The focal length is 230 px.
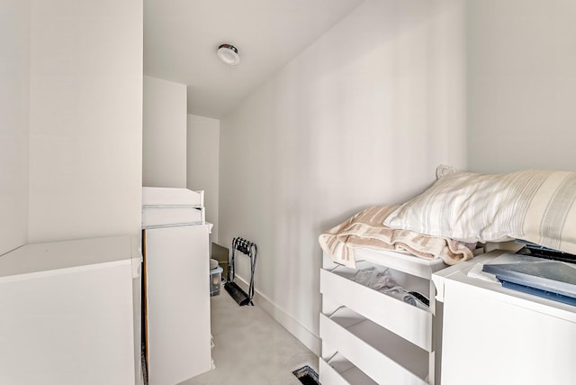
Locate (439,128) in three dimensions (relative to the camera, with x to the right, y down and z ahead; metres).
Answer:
(0.71, -0.30, 1.06)

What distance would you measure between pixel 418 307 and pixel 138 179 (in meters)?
1.44

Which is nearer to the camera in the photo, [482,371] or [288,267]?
[482,371]

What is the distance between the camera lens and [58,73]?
104 centimetres

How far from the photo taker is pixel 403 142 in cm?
120

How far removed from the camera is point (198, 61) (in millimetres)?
2057

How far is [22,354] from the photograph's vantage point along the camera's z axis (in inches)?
24.4

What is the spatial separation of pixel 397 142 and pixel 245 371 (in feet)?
5.84

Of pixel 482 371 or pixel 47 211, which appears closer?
pixel 482 371

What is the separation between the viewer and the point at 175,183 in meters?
2.48

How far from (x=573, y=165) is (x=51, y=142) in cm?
204

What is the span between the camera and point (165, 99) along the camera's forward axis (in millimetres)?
2410

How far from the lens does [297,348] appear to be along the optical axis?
1796 millimetres

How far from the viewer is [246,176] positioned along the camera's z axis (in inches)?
113

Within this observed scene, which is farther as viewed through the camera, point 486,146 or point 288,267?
point 288,267

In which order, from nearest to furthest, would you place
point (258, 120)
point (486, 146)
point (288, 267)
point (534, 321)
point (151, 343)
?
point (534, 321) < point (486, 146) < point (151, 343) < point (288, 267) < point (258, 120)

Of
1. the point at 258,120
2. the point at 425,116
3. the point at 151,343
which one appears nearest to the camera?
the point at 425,116

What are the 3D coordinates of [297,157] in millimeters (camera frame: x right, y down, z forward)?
(82, -304, 1957)

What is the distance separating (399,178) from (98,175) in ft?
5.06

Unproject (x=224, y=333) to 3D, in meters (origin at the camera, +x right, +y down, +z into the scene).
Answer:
(-0.55, 1.23, 1.97)

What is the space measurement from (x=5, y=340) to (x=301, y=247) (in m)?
1.56

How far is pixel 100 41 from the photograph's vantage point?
1117mm

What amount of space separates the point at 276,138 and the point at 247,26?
3.00 feet
